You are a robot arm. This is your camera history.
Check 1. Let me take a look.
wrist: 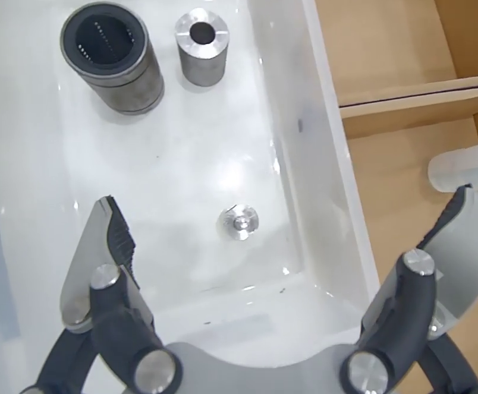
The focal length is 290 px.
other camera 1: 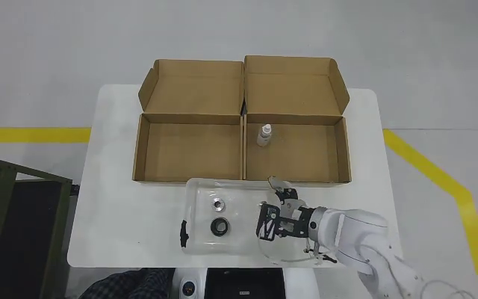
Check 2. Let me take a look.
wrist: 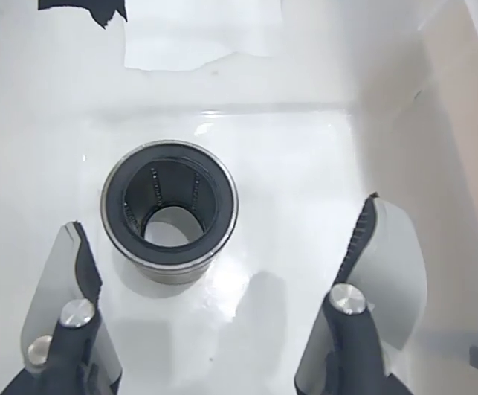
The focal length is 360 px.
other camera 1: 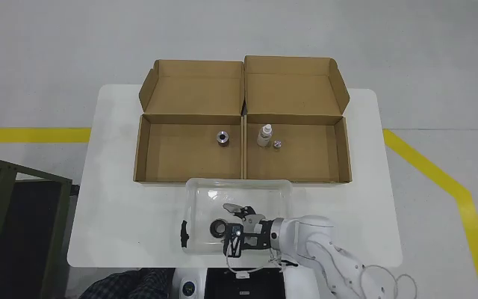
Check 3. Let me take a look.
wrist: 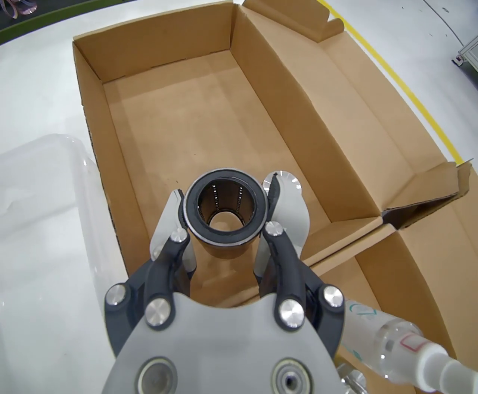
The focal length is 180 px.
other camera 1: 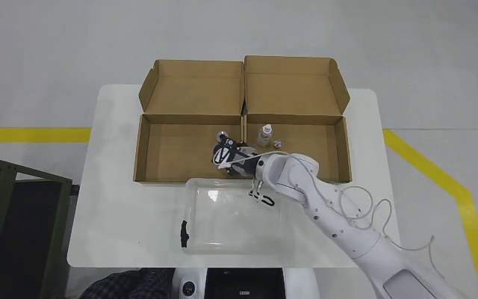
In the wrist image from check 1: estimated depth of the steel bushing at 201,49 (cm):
19.9
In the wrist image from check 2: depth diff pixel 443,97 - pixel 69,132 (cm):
-4.3
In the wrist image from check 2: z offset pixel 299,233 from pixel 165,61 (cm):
2.8
